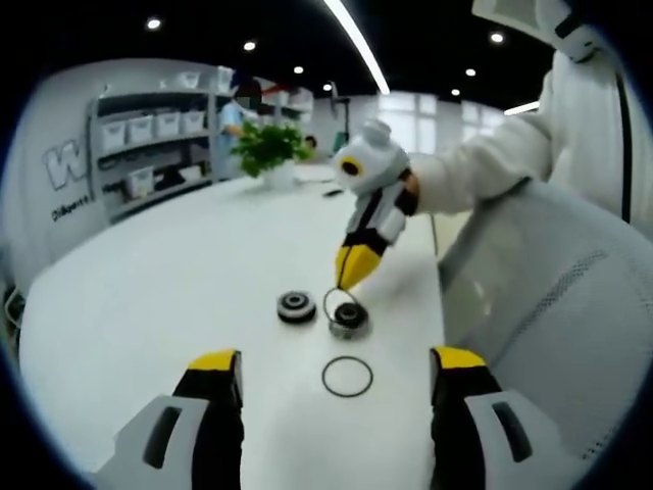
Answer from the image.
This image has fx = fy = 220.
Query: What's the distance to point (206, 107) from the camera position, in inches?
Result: 74.2 in
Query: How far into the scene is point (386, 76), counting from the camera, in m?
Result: 3.416 m
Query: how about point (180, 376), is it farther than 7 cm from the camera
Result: Yep
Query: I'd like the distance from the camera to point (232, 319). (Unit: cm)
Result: 22.3 cm
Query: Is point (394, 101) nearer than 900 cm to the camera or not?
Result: Yep
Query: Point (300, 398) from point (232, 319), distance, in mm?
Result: 125 mm
